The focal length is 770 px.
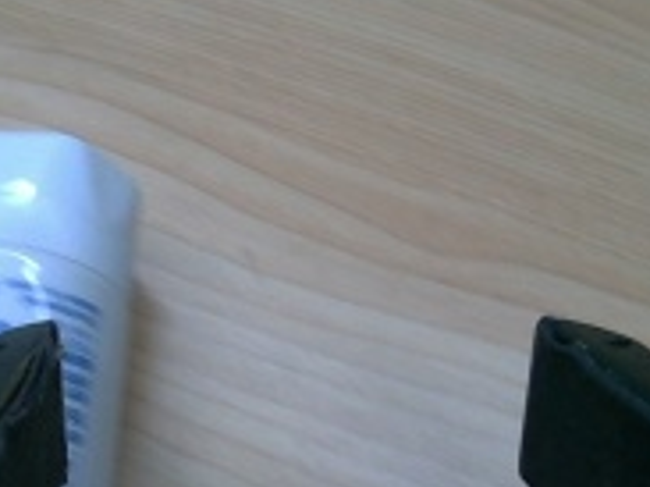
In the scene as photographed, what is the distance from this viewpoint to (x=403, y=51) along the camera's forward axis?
220mm

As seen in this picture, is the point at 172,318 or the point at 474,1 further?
the point at 474,1

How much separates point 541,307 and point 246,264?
65mm

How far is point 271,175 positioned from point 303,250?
0.02 meters

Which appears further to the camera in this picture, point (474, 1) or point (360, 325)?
point (474, 1)

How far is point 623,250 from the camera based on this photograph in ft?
0.61

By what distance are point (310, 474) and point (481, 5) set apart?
5.93 inches

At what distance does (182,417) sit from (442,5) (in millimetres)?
146

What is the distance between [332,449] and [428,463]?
19 millimetres

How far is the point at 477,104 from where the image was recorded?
211 millimetres

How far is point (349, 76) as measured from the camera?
21.3 centimetres

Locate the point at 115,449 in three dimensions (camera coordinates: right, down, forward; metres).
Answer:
(-0.038, 0.037, 0.134)

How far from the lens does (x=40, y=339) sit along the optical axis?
0.09 meters

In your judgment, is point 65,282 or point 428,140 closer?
point 65,282

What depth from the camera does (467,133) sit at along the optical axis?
8.02 inches

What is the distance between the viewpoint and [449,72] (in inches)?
8.52

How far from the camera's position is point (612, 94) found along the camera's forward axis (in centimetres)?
21.7

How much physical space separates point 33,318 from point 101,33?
114mm

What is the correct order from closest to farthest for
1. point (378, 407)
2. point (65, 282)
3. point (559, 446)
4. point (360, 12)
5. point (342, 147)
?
point (559, 446)
point (65, 282)
point (378, 407)
point (342, 147)
point (360, 12)

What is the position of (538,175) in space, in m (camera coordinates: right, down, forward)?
(0.051, -0.016, 0.197)

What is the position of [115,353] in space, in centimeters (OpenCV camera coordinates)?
(-3.9, 2.0, 13.8)

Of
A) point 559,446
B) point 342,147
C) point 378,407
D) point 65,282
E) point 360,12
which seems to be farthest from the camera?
point 360,12

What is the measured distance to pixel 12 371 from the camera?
0.08m
